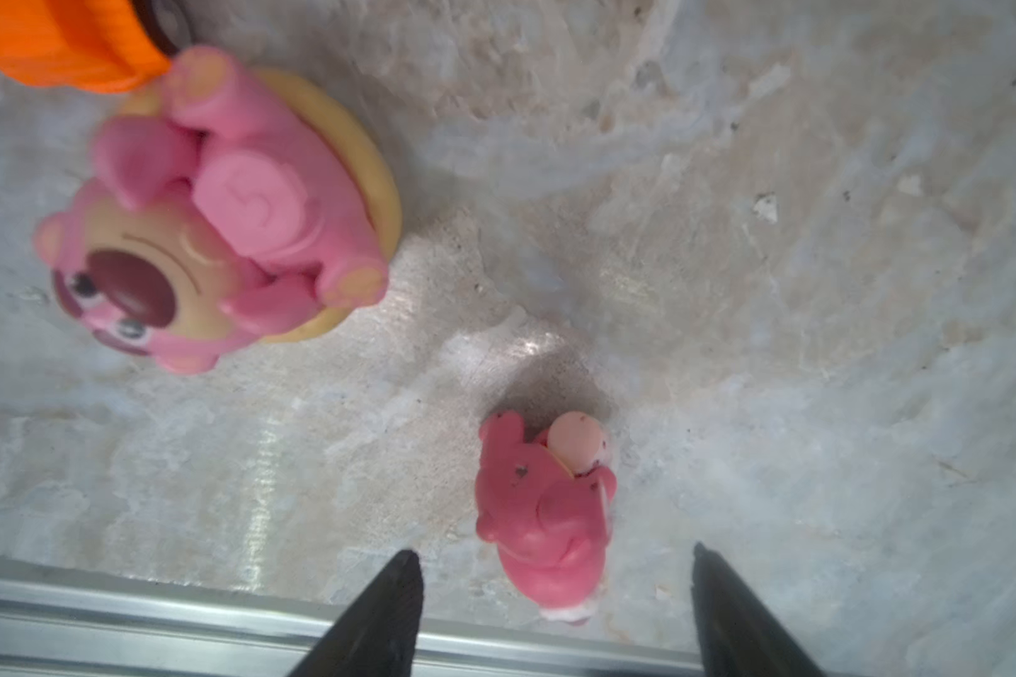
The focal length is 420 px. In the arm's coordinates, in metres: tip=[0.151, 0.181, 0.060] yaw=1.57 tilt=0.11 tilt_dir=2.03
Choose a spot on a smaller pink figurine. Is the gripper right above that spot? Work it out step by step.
Smaller pink figurine: pixel (547, 498)
Spot straight below the gripper: (547, 527)
Gap right in the picture: about 0.000 m
Gap up in the picture: about 0.005 m
Picture right, in the arm's axes = (cos(yaw), sin(yaw)) = (cos(1.57), sin(1.57)) = (0.001, 1.000)
Picture up, in the arm's axes = (-sin(yaw), cos(yaw)) = (-1.000, 0.001)
Move = gap right * picture right + gap up * picture up = 0.000 * (0.001, 1.000) + 0.005 * (-1.000, 0.001) = (-0.005, 0.000) m
Goal = tip + move = (0.151, 0.181) + (-0.005, 0.000) = (0.146, 0.181) m
Distance to move = sqrt((-0.005)^2 + 0.000^2) = 0.005 m
Lined up (within 0.02 m)? 0.005 < 0.02, so yes
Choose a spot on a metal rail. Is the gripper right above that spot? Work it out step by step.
Metal rail: pixel (180, 608)
Spot straight below the gripper: (547, 527)
Gap right in the picture: about -0.133 m
Gap up in the picture: about -0.066 m
Picture right, in the arm's axes = (cos(yaw), sin(yaw)) = (cos(1.57), sin(1.57)) = (0.001, 1.000)
Picture up, in the arm's axes = (-sin(yaw), cos(yaw)) = (-1.000, 0.001)
Move = gap right * picture right + gap up * picture up = -0.133 * (0.001, 1.000) + (-0.066) * (-1.000, 0.001) = (0.066, -0.133) m
Goal = tip + move = (0.151, 0.181) + (0.066, -0.133) = (0.217, 0.048) m
Distance to move = sqrt(0.066^2 + (-0.133)^2) = 0.148 m
Lined up (within 0.02 m)? 0.148 >= 0.02, so no
